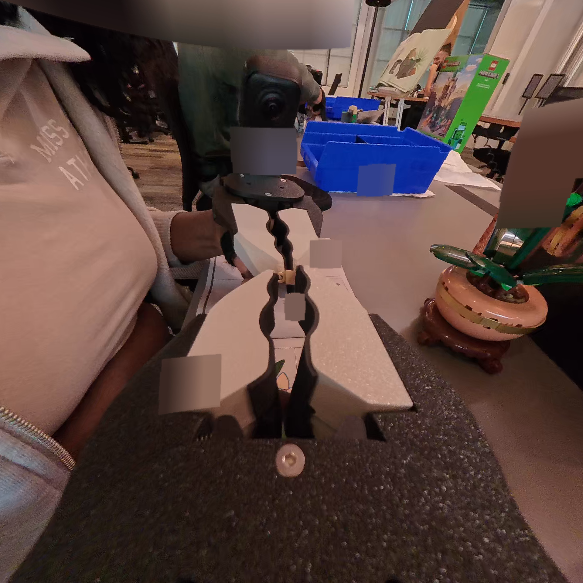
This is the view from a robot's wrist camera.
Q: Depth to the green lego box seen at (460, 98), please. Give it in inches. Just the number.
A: 30.1
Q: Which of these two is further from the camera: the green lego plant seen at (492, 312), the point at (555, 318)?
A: point at (555, 318)
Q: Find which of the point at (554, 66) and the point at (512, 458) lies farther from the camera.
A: point at (554, 66)
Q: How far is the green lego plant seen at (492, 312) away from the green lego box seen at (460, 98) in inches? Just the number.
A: 36.2
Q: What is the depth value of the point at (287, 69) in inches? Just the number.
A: 6.8
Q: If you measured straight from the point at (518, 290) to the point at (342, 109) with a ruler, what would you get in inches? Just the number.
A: 64.0
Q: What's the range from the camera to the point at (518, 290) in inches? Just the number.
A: 8.3
